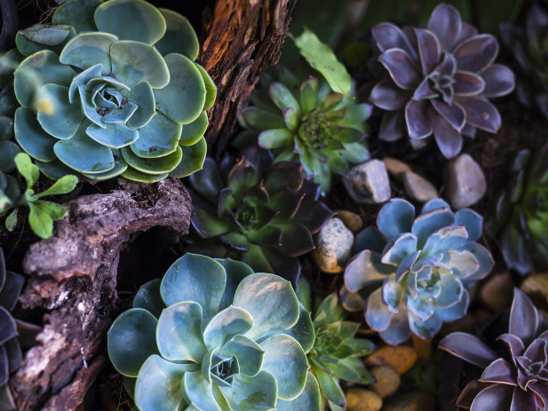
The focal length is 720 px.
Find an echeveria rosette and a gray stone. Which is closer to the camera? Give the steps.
Echeveria rosette: pixel (216, 366), depth ≈ 36.2 cm
Gray stone: pixel (464, 182), depth ≈ 48.3 cm
Depths: 36.2 < 48.3
Closer to the camera: echeveria rosette
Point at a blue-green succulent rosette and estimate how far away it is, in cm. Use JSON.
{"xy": [416, 268], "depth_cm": 42.6}
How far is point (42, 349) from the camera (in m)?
0.333
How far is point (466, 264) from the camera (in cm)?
45.1
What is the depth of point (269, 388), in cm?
36.0
